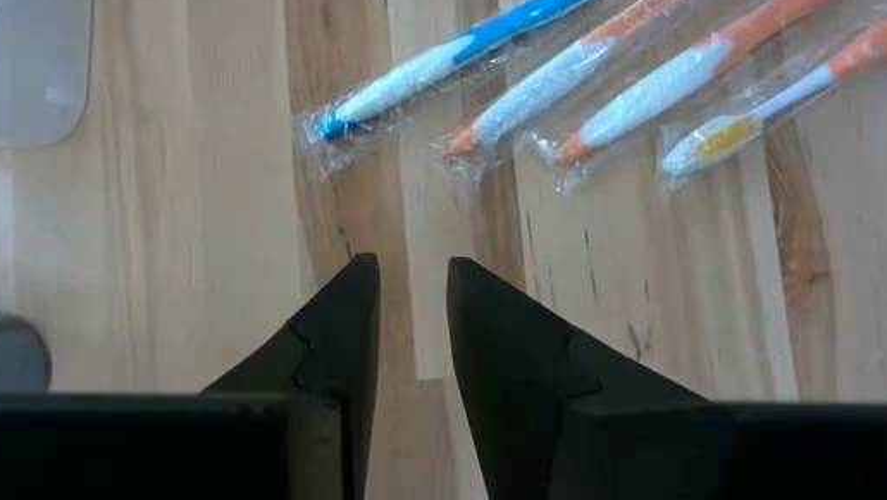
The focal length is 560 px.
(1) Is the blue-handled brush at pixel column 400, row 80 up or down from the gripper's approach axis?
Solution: up
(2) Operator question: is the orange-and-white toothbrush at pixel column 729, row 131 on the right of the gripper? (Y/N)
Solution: Y
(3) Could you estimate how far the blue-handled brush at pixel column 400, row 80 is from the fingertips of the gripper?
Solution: about 5 in
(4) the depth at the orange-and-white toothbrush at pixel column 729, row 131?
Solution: about 8 in
